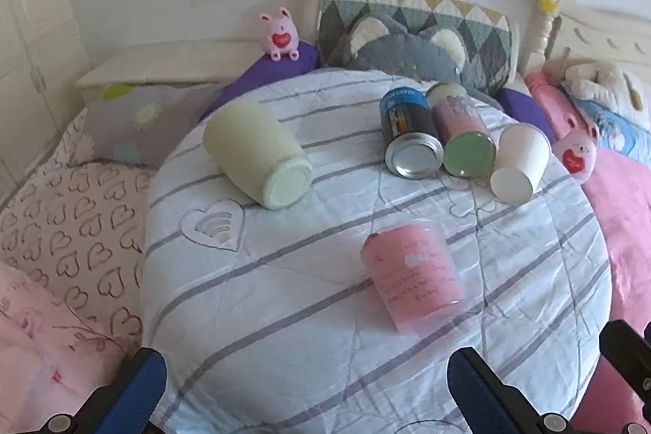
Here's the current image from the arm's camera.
<question>Where along the depth axis is the metal can at x=415, y=154, counting from the camera (cm)? A rough figure will do. Format: JSON</question>
<answer>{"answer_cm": 33}</answer>
<question>what's the real distance the striped quilt at x=270, y=326 to the metal can at x=415, y=154
Measure in cm. A rough figure will do. Format: JSON</question>
<answer>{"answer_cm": 22}</answer>
<question>I'm about to grab the pale yellow-green cup at x=261, y=156. How wide is it (cm)? A rough figure will do. Format: JSON</question>
<answer>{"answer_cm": 7}</answer>
<question>How far off is the white paper cup at x=522, y=156 from the pale yellow-green cup at x=261, y=156 (cm)? A rough figure will do. Format: JSON</question>
<answer>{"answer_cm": 28}</answer>
<question>Depth of the white paper cup at x=522, y=156 from the viewer (cm)? A rough figure will do. Format: JSON</question>
<answer>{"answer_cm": 31}</answer>
